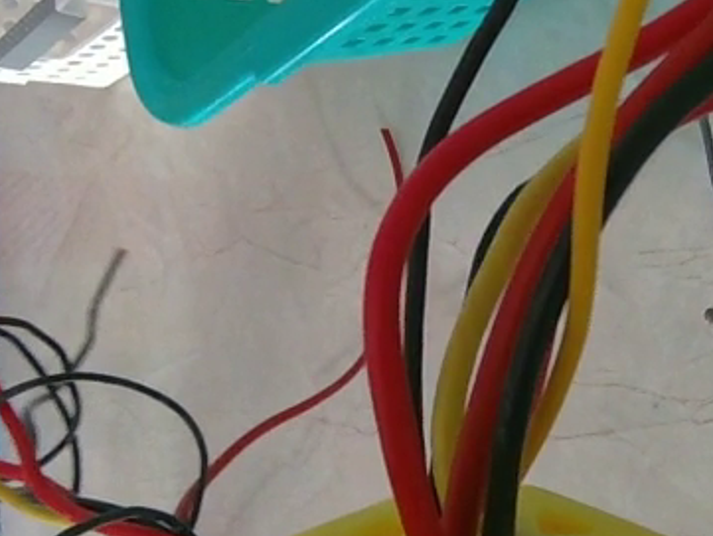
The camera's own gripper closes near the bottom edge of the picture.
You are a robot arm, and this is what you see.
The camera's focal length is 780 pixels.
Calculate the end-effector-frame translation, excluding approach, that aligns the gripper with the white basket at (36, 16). 19.1 cm left; 0.9 cm up
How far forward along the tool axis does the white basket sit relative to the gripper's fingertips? About 28.1 cm
